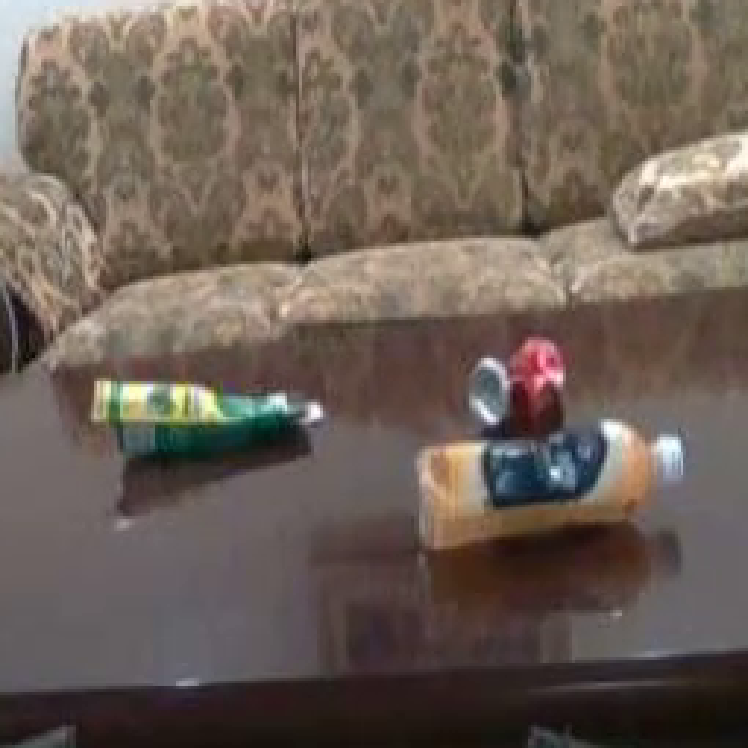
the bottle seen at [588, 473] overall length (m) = 0.22
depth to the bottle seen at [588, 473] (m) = 0.77
